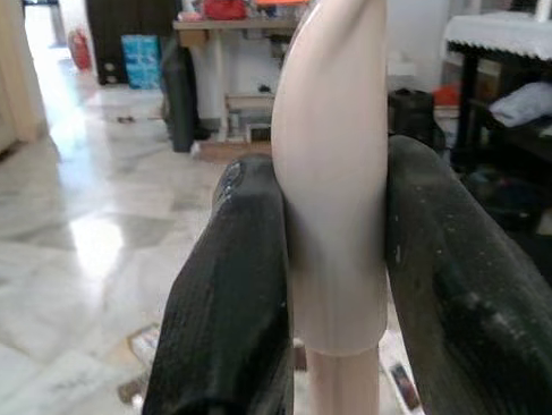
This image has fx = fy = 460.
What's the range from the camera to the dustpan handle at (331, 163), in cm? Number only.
7.6
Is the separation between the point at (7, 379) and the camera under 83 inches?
yes
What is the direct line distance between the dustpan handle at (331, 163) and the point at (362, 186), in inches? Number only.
0.3
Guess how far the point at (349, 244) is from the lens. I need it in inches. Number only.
3.3
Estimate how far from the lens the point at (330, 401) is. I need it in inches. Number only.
4.4
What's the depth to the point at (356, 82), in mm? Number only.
71
